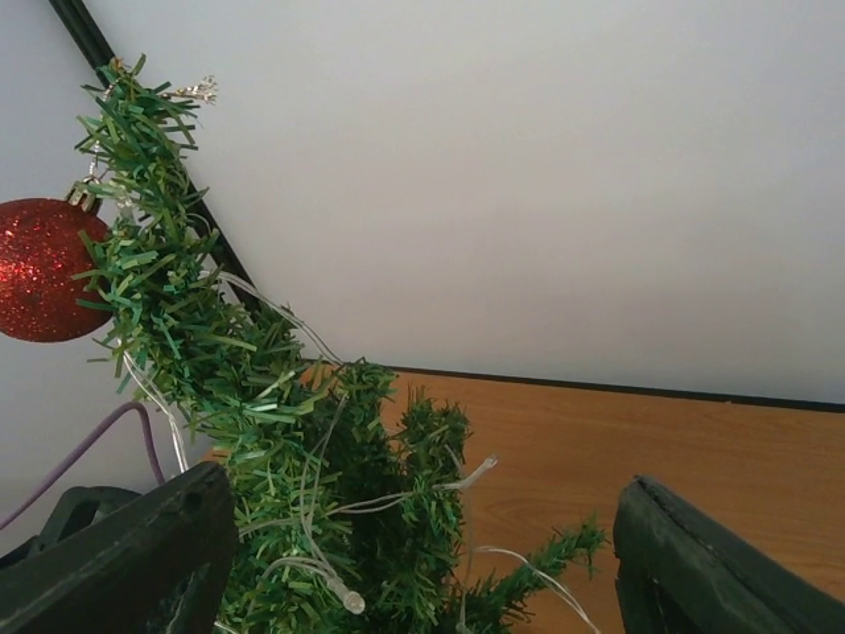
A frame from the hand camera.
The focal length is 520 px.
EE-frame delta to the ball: Left: 12 centimetres, up: 1 centimetre, forward: 8 centimetres
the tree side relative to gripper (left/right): Left
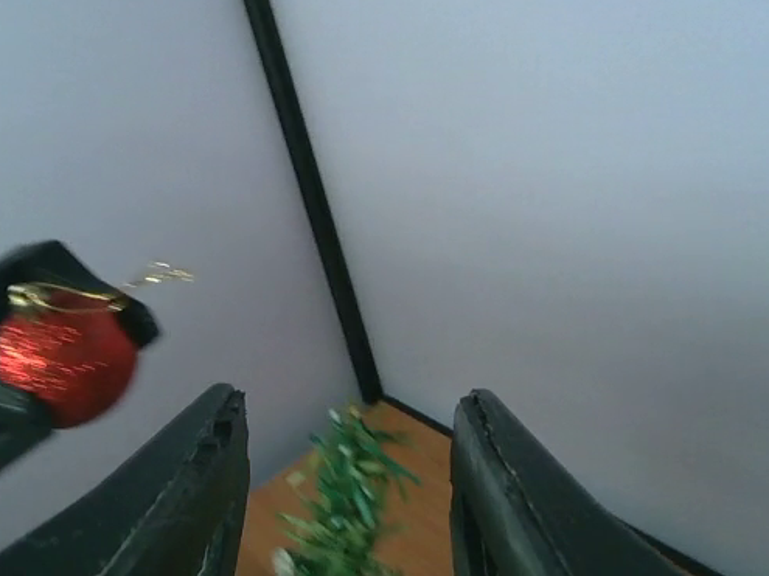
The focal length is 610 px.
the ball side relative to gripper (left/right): Left
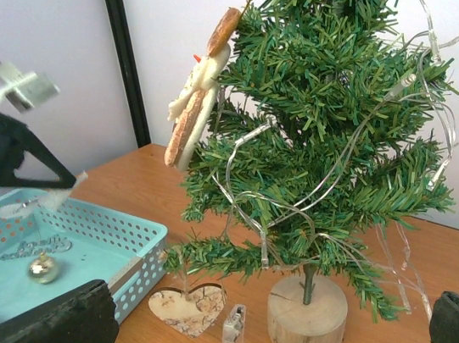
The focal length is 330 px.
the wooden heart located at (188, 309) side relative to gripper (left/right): Left
